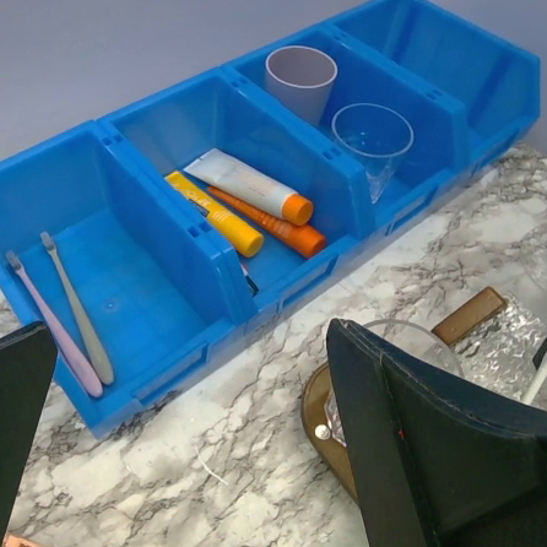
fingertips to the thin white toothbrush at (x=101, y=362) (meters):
0.30
